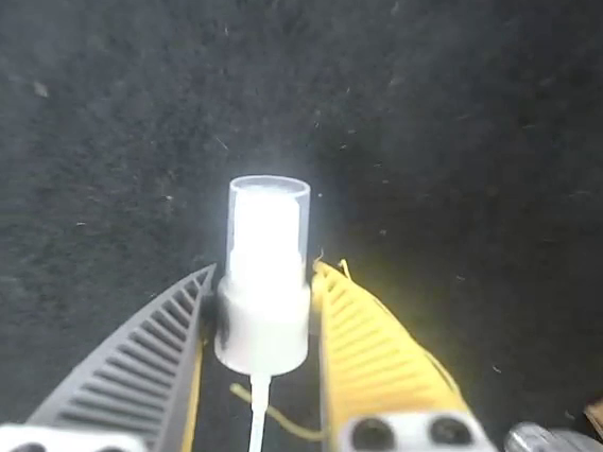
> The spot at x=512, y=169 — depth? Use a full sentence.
Relative to the camera, the spot at x=512, y=169 sits at a depth of 14.5 cm.
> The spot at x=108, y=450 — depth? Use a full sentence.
Relative to the camera, the spot at x=108, y=450 sits at a depth of 7.1 cm.
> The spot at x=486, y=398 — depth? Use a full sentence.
Relative to the camera, the spot at x=486, y=398 sits at a depth of 18.9 cm.
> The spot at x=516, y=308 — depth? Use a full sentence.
Relative to the camera, the spot at x=516, y=308 sits at a depth of 17.0 cm.
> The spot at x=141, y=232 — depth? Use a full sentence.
Relative to the camera, the spot at x=141, y=232 sits at a depth of 15.2 cm.
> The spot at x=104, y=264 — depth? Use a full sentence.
Relative to the camera, the spot at x=104, y=264 sits at a depth of 15.6 cm.
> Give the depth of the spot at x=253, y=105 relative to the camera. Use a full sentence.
Looking through the camera, the spot at x=253, y=105 is about 13.3 cm away.
